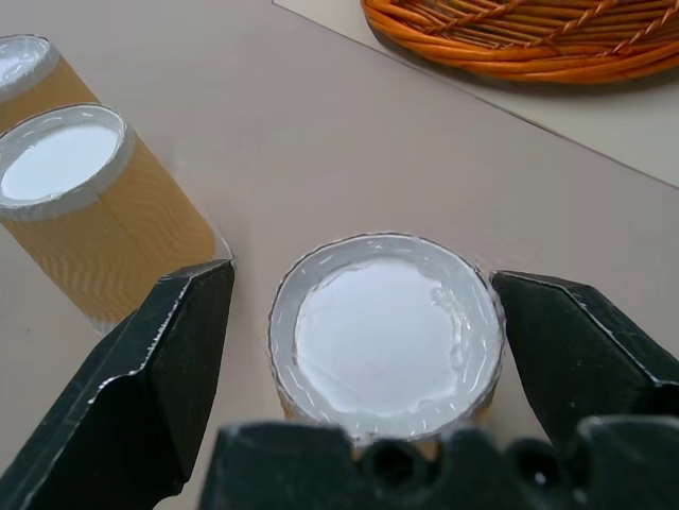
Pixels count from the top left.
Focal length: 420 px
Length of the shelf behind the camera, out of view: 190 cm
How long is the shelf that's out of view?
The shelf is 190 cm long.
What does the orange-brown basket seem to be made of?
Woven wicker
Depth to the point at [180, 261], please. (in mm) Roughly is fine.
173 mm
Is the distance from the camera to the point at [464, 275] greater than the distance to the point at [162, 71]?
no
How far is the point at [464, 275] located from the point at [226, 87]? (in mm) Roughly is fine.
269 mm
Depth check: which is nearer the camera, the spot at pixel [387, 335] or the point at [226, 87]?
the spot at pixel [387, 335]
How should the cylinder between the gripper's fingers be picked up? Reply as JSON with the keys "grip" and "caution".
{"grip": "close the two fingers gently on opposite sides of the cylinder", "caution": "avoid squeezing hard, as the sides could dent"}
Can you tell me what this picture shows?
A dark two-fingered gripper is positioned around a tan cylinder with a white top, with two similar cylinders to the left and part of a woven basket at the upper right, all on a pale surface.
